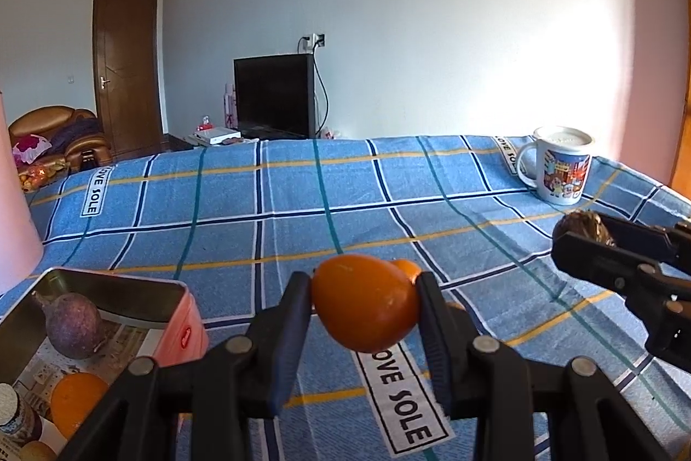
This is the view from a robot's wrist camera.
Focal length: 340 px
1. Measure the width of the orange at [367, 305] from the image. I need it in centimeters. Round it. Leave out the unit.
3
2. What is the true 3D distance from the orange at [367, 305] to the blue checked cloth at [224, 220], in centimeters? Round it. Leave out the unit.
30
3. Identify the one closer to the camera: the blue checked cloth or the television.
blue checked cloth
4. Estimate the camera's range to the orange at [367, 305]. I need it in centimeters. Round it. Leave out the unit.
10
